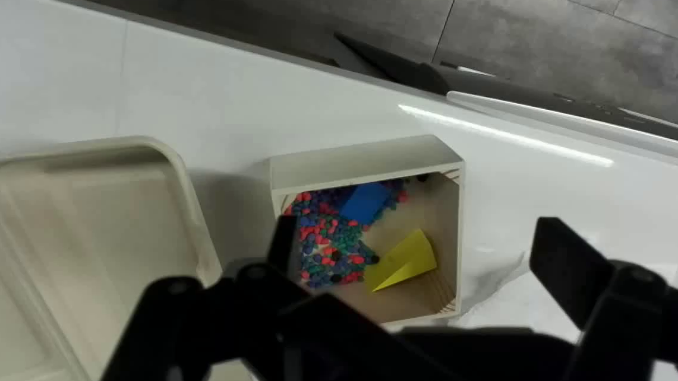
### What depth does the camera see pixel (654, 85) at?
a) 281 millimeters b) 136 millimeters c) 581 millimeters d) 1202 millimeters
d

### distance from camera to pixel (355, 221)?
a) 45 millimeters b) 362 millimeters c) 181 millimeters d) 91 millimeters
b

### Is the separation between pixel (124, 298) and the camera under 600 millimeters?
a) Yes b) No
a

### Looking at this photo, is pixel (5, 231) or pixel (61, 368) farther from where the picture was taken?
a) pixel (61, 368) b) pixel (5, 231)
a

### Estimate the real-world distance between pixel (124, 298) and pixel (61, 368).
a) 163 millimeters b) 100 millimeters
b

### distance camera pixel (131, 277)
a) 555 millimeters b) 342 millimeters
b

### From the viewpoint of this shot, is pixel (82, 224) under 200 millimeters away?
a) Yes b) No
b

